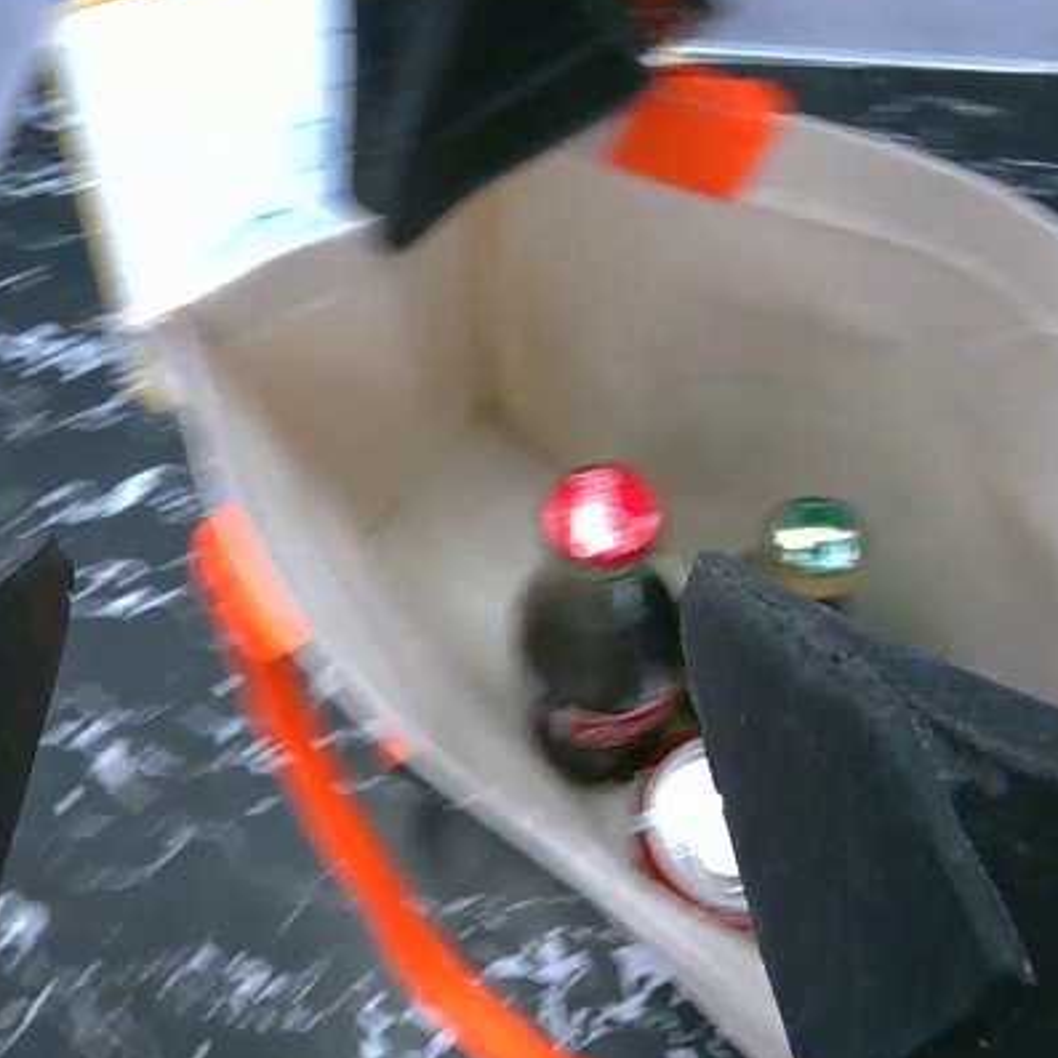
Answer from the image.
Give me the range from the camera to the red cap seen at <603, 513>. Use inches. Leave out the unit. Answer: 9.6
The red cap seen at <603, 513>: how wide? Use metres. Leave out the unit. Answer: 0.027
